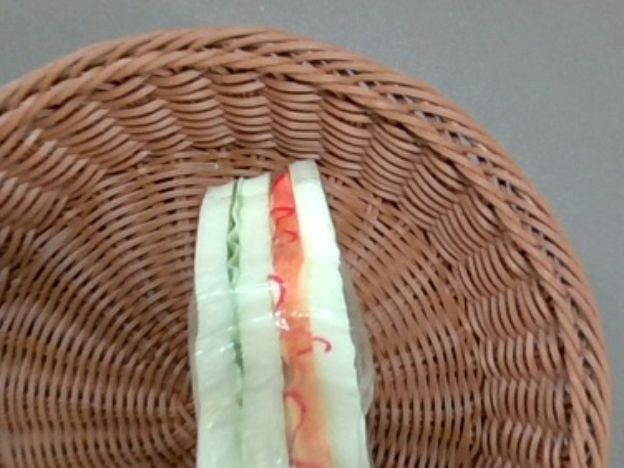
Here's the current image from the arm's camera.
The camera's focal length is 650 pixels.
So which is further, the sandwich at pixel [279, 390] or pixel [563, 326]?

pixel [563, 326]

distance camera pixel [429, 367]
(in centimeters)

roughly 27.2 cm

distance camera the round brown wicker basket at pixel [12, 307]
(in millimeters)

roughly 279 mm

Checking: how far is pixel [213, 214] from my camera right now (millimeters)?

roughly 233 mm

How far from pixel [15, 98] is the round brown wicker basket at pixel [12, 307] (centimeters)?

roughly 9.4 cm

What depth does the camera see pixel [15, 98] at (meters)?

roughly 0.235 m

